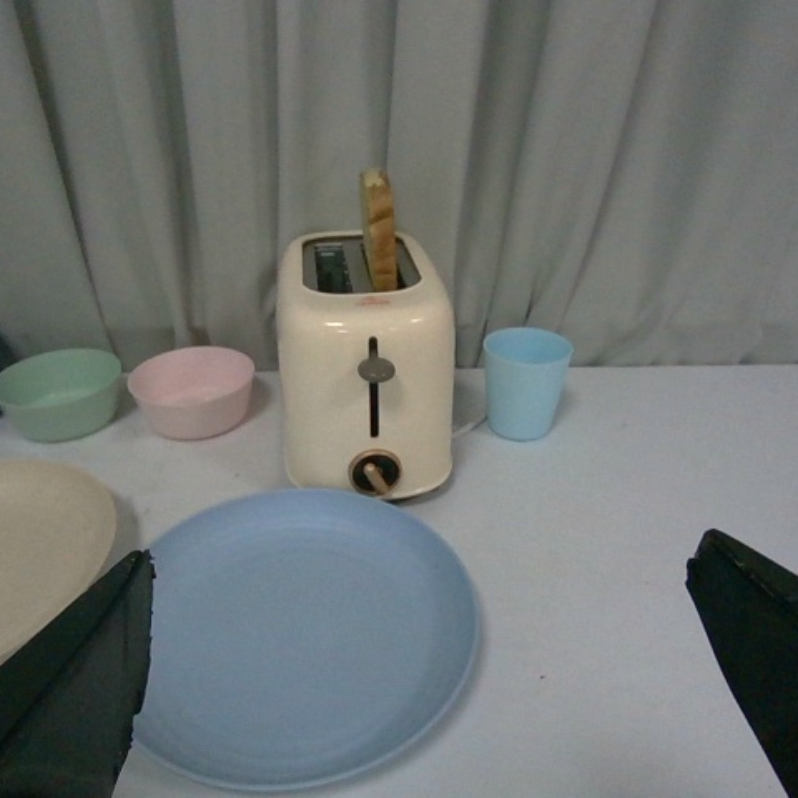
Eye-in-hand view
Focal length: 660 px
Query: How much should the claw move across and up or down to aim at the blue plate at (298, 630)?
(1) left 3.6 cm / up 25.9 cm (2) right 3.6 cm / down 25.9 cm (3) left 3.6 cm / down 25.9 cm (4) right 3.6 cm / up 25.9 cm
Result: 3
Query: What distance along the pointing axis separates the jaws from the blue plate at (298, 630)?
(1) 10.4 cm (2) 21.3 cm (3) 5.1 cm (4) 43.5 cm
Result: 2
